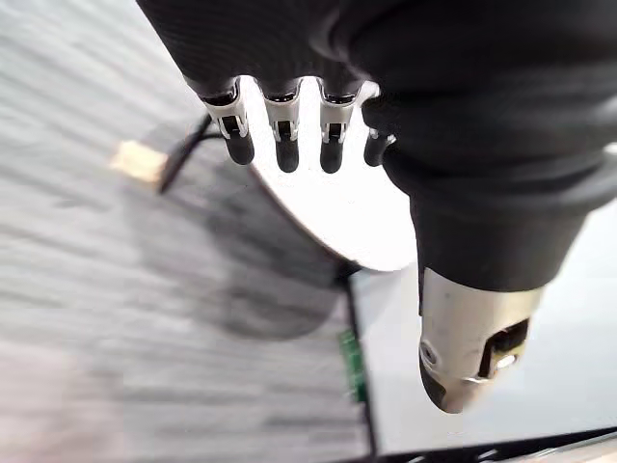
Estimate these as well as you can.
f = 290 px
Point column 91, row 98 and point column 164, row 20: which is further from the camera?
point column 91, row 98
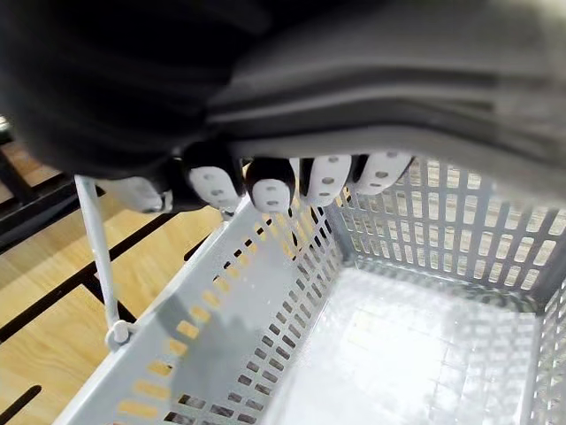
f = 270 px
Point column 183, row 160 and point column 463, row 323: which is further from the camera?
point column 463, row 323
